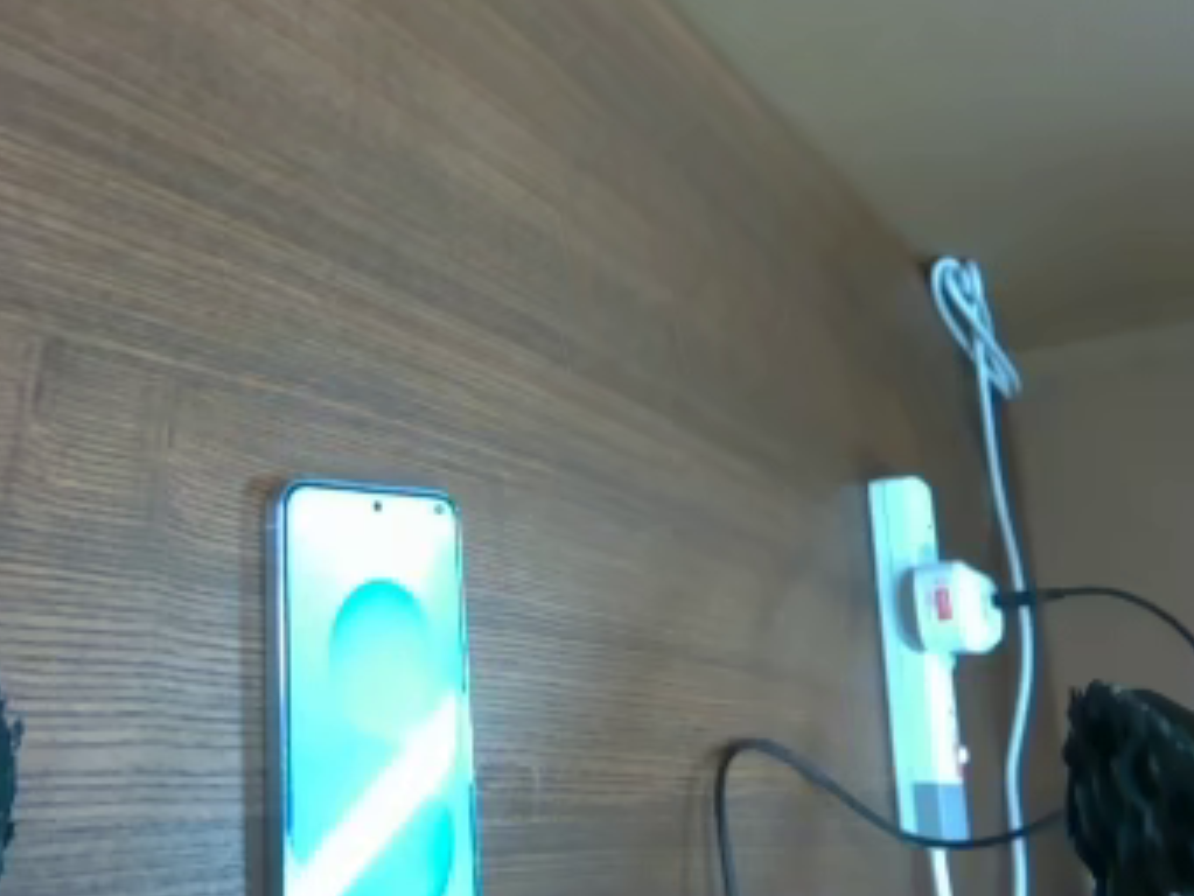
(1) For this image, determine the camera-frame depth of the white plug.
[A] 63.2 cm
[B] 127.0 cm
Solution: [A]
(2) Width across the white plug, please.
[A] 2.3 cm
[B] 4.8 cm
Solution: [B]
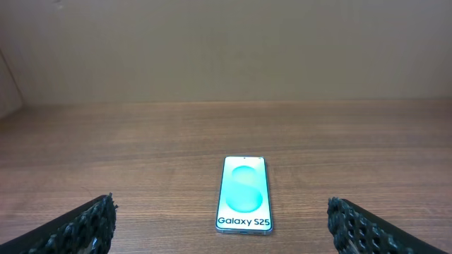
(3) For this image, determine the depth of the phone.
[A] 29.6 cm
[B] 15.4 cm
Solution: [A]
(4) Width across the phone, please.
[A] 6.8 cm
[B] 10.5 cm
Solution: [A]
